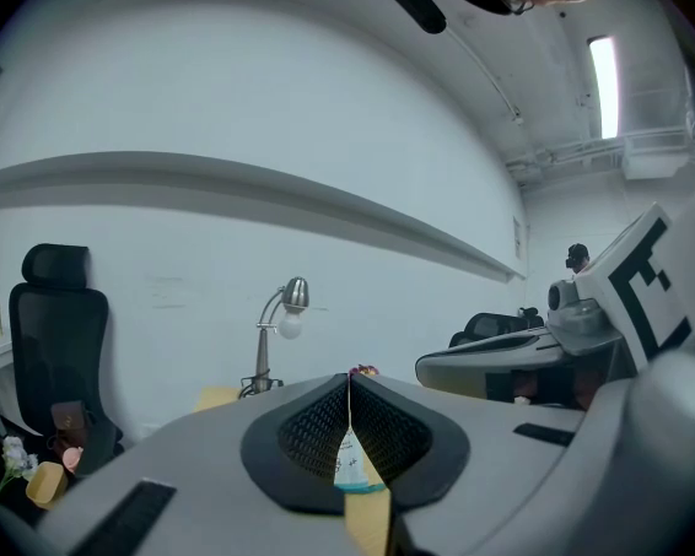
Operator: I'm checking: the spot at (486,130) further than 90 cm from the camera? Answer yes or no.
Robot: Yes
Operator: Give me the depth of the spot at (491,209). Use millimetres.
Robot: 1484 mm
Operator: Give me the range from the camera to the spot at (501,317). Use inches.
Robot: 30.9 in
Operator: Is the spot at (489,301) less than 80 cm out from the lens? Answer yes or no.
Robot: No
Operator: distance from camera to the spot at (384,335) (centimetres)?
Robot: 100.3 cm
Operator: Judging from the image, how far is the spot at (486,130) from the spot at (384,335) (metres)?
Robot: 2.560 m
